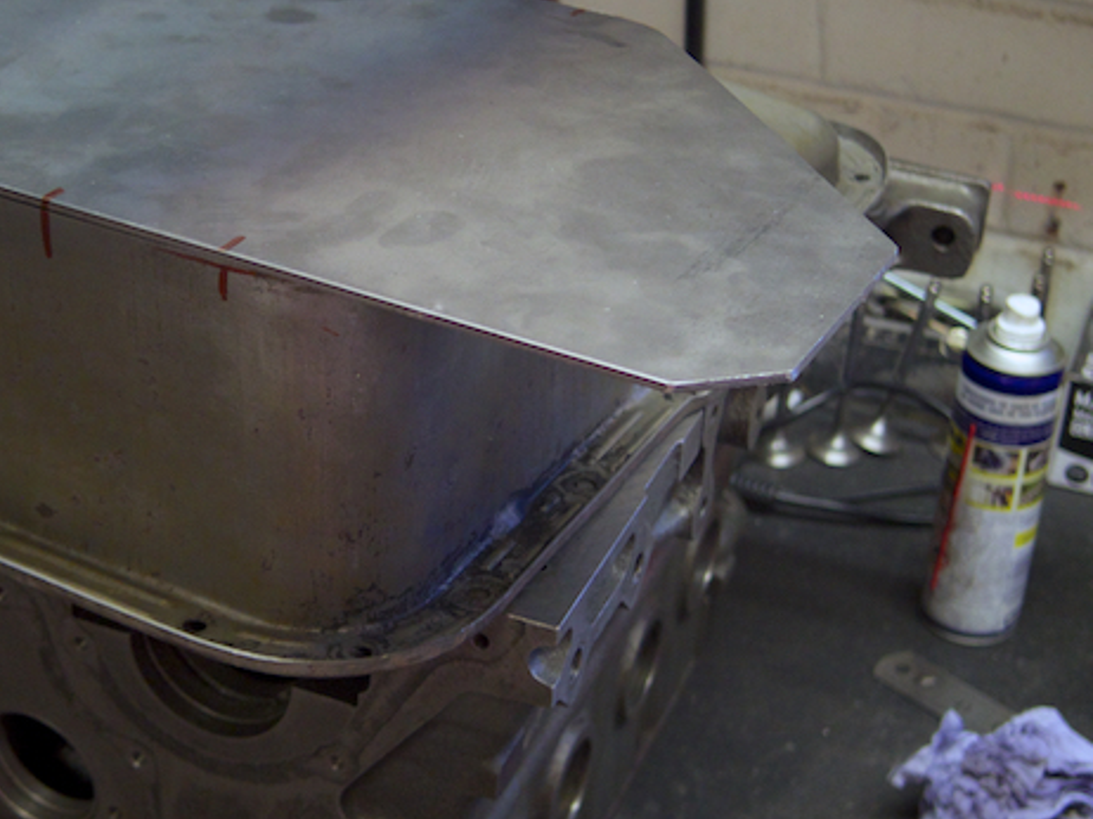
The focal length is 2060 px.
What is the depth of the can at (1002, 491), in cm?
112.3
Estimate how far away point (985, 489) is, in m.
1.097
